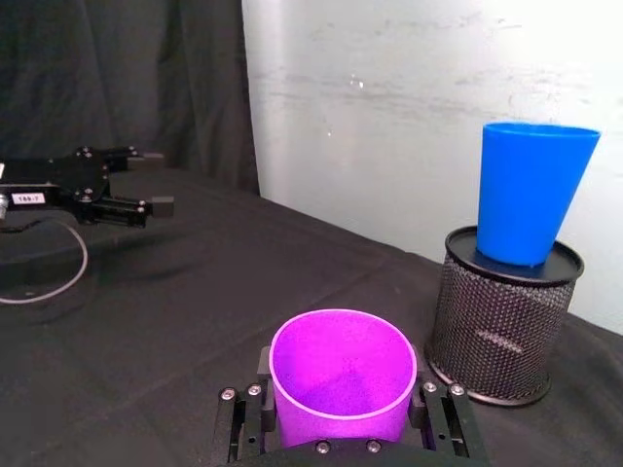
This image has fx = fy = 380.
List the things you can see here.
A purple cup, a blue cup, a black mesh cylinder, two black grippers, a light-coloured cable, dark cloth and a pale wall.
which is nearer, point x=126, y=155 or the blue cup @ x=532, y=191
blue cup @ x=532, y=191
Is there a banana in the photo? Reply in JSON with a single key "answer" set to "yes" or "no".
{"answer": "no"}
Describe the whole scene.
A black gripper at the bottom of the view holds a purple cup over a surface covered in dark cloth. To the right, a blue cup stands on a black mesh cylinder in front of a pale, scuffed wall. Another black robot gripper reaches in from the left, with a dark curtain behind it.
